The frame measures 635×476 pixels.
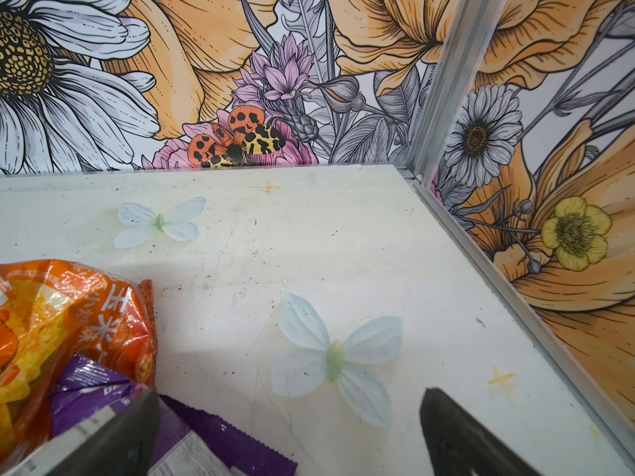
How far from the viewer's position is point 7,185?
1.043 ft

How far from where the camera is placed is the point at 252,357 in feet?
0.64

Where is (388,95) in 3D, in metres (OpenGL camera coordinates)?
(0.104, 0.200, -0.427)

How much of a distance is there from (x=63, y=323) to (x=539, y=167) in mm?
431

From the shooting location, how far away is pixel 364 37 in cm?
37.3

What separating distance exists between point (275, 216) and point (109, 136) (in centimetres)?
28.1

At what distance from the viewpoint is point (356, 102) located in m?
0.42

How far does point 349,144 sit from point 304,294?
29.8 centimetres

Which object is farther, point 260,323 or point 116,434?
point 260,323

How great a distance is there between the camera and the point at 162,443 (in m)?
0.11

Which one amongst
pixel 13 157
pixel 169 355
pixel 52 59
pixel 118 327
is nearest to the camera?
pixel 118 327

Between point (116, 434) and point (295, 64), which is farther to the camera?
point (295, 64)

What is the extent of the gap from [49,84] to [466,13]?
1.771 feet

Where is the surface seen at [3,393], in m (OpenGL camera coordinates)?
(-0.135, -0.062, -0.097)

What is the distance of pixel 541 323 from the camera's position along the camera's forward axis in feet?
0.83

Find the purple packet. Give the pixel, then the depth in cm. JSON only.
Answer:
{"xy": [222, 436], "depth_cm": 13.7}

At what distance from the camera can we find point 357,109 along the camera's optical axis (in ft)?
1.41

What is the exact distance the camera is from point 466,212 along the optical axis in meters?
0.42
